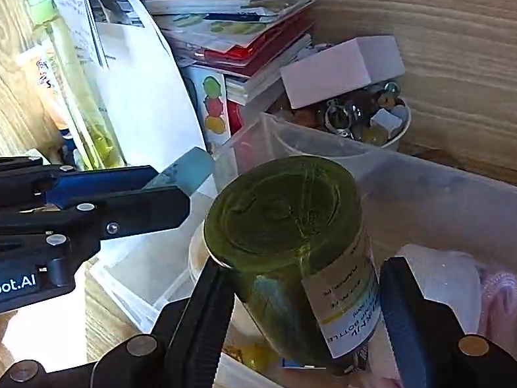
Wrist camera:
how wide would u say the dark green jar at (282,225) is
Say it as you would aloud.
=> four centimetres
I want to know how far the dark green jar at (282,225) is from the camera. Say it as you would aloud.
=> eleven centimetres
